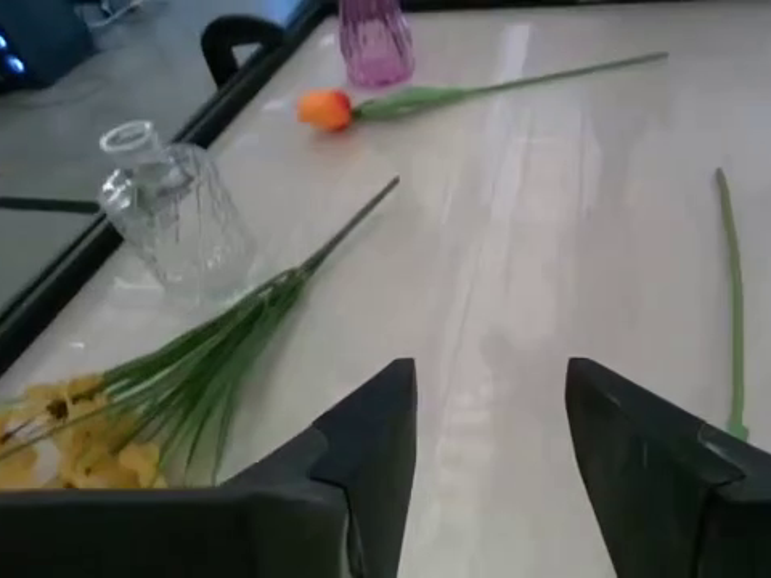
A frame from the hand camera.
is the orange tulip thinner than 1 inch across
No.
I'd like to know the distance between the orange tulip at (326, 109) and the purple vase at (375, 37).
The orange tulip and the purple vase sit about 3.9 inches from each other.
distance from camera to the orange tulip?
In this image, the depth of the orange tulip is roughly 16.9 inches.
